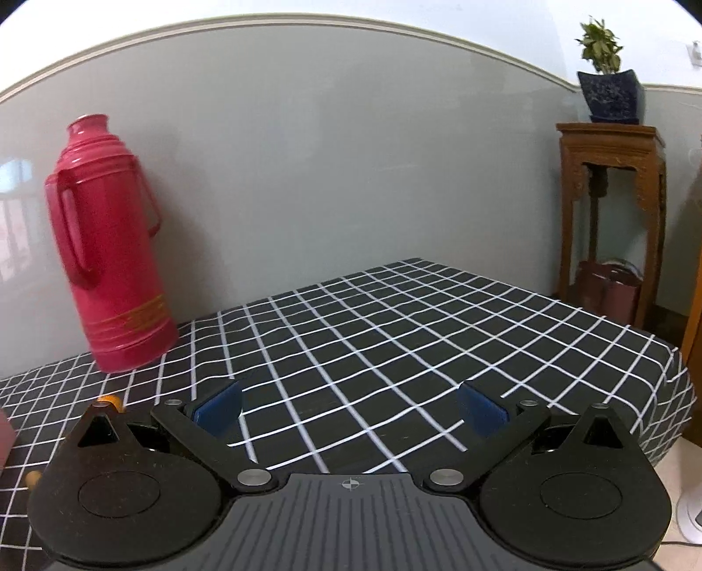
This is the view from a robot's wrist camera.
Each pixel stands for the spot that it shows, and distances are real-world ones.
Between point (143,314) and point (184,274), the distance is 14.4 centimetres.
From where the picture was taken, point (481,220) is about 77.5 centimetres away.
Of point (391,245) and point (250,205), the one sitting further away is point (391,245).
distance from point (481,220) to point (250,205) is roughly 56.5 centimetres
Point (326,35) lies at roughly 49.3 centimetres from the camera.
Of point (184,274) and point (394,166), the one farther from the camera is point (394,166).
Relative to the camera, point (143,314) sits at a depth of 38.6 centimetres.
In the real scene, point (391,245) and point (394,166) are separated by 16.8 centimetres, point to point.
